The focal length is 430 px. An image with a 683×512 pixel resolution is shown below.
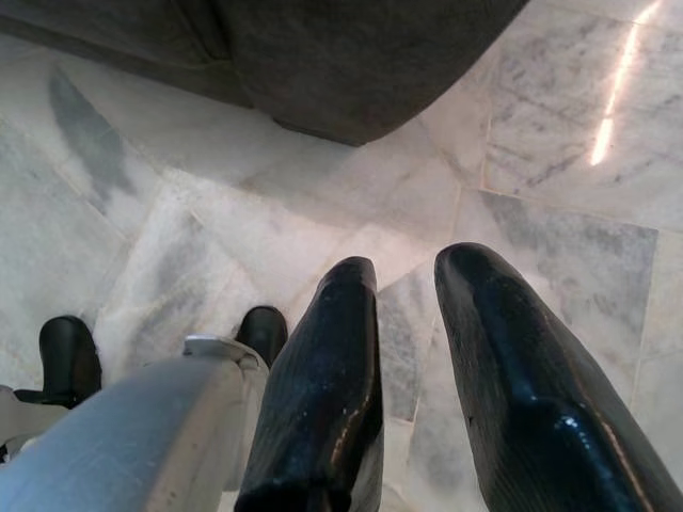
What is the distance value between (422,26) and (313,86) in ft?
0.508

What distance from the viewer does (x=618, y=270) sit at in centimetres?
68.2

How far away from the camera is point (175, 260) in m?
0.638

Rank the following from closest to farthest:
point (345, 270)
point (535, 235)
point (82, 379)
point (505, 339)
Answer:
point (505, 339) → point (345, 270) → point (82, 379) → point (535, 235)

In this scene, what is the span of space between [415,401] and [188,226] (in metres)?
0.433

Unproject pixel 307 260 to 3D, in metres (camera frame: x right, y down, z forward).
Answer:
(-0.049, 0.018, 0.651)

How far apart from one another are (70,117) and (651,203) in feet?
3.014

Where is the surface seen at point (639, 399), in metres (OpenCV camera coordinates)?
(0.476, 0.240, 0.673)

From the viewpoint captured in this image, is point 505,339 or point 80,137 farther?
point 80,137

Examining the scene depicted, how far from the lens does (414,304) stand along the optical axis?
0.658 m

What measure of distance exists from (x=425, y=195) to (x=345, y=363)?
62.6 centimetres

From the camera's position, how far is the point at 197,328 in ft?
2.086

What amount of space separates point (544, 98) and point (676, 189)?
0.862 ft

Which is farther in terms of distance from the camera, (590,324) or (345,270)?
(590,324)

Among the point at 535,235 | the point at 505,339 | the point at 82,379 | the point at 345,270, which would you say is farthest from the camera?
the point at 535,235

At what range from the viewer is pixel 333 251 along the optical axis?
2.146 ft

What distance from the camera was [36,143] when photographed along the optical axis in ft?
2.079

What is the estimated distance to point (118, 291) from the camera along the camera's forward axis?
0.631m

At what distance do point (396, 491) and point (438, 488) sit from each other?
6.4 cm

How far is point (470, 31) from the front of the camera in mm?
241

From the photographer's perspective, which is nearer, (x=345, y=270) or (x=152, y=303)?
(x=345, y=270)

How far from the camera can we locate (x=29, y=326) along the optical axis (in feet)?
2.040

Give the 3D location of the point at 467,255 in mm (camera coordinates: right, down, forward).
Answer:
(26, 1, 88)
